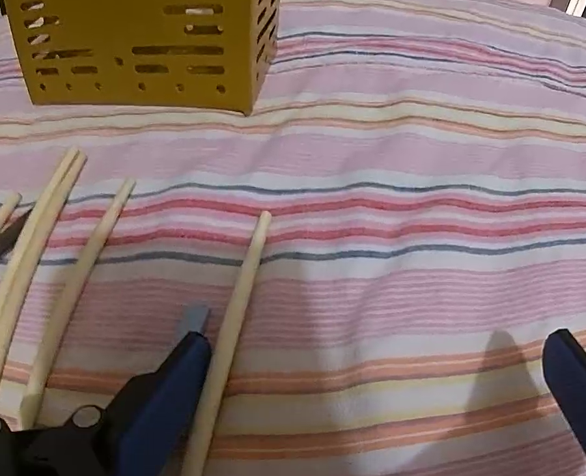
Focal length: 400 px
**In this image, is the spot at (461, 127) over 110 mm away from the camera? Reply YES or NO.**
YES

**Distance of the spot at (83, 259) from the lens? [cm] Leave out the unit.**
13.6

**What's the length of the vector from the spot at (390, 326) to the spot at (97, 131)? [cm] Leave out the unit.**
16.6

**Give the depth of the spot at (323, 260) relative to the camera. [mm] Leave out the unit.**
138

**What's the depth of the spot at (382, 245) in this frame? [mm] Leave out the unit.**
142

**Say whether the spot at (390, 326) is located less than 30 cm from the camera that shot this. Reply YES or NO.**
YES

